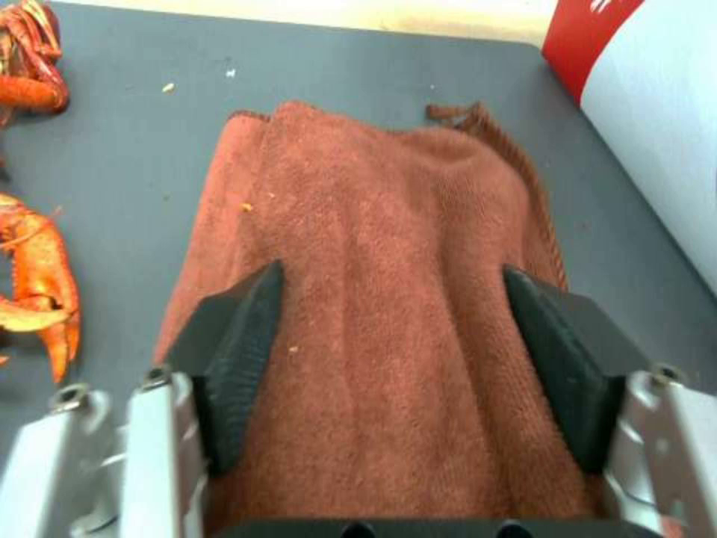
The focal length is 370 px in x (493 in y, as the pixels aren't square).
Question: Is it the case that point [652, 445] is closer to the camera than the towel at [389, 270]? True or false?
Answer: true

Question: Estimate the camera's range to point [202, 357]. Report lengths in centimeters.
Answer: 8.2

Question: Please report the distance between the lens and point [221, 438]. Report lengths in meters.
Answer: 0.082

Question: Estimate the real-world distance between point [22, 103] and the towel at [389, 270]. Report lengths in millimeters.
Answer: 203

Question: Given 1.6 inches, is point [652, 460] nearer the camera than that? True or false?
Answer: false

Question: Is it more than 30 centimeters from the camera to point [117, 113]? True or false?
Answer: false

